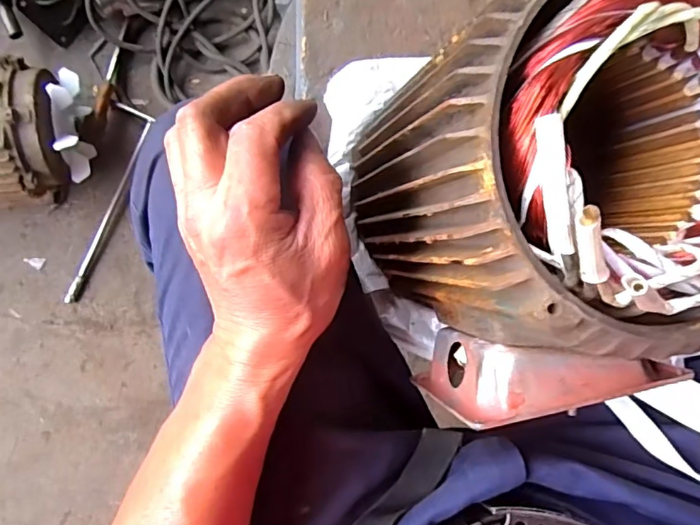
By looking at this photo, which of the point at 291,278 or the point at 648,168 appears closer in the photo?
the point at 291,278

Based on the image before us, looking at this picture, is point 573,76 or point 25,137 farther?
point 25,137

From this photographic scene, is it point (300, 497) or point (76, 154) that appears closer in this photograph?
point (300, 497)

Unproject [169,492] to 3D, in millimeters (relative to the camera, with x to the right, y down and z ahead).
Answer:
(-90, 115, 245)

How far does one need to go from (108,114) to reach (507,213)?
626 mm

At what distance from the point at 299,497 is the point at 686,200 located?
0.894 feet

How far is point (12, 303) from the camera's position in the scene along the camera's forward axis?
2.186ft

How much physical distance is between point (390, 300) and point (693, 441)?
218mm

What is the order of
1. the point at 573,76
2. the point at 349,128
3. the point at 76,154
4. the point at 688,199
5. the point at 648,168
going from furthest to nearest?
1. the point at 76,154
2. the point at 349,128
3. the point at 648,168
4. the point at 688,199
5. the point at 573,76

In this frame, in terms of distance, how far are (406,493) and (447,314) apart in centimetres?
12.6

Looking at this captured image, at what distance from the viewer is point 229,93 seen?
227 millimetres

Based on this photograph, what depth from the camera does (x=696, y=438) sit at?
1.234 feet

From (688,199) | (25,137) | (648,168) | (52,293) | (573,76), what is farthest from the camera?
(52,293)

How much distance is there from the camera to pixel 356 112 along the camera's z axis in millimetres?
393

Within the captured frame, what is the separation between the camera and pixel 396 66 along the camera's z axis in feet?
1.33

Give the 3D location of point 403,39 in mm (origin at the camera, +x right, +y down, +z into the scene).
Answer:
(41, -179, 417)

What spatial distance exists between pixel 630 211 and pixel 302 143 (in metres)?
0.19

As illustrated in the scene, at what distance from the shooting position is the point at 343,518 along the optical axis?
0.33 m

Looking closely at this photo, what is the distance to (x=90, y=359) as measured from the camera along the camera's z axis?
695 millimetres

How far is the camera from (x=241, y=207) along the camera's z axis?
0.686 feet

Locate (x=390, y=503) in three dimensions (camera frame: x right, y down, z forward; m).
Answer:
(0.025, 0.162, 0.352)

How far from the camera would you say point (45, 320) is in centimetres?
67.5

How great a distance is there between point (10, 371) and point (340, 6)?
0.65 meters
